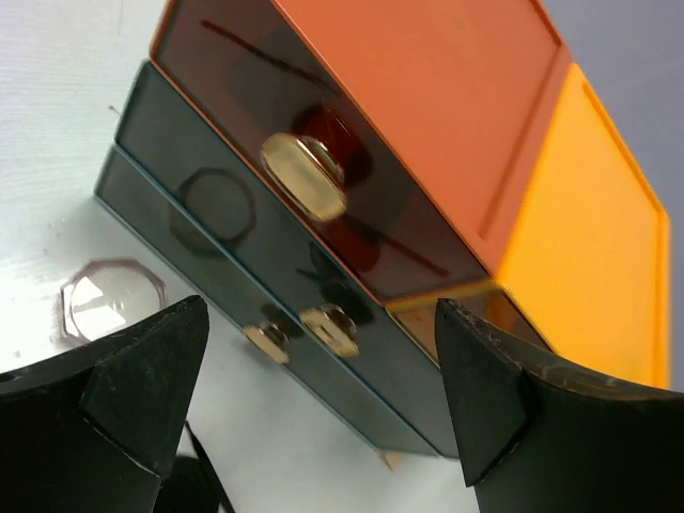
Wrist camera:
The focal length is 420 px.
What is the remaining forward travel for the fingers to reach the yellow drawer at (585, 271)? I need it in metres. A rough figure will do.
approximately 0.06 metres
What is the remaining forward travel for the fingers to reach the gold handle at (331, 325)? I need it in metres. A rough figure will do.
approximately 0.04 metres
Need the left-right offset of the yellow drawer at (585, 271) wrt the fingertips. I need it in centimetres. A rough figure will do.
right: 14 centimetres
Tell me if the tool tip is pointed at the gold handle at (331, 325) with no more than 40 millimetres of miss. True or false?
false
